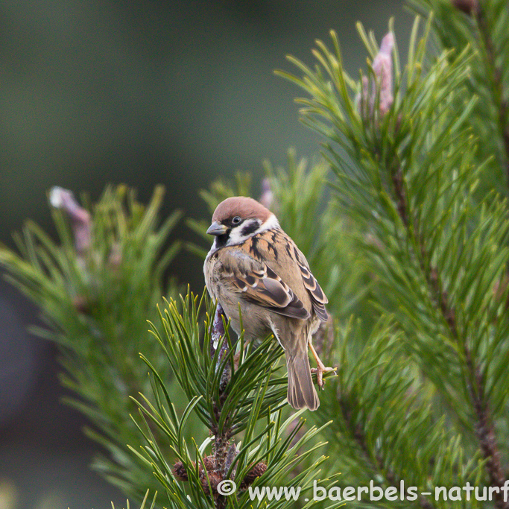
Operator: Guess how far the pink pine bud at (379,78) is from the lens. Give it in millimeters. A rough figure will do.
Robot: 473 mm
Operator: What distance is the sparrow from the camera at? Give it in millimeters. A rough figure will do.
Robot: 544 mm
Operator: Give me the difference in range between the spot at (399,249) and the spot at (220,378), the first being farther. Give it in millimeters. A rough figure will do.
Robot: 67 mm
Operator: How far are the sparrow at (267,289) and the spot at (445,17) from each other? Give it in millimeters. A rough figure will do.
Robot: 186 mm
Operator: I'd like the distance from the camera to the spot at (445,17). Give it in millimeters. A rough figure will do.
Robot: 536 mm
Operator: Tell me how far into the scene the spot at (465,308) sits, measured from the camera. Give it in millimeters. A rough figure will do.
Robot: 482 mm
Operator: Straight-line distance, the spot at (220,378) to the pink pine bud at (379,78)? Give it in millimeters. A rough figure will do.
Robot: 173 mm
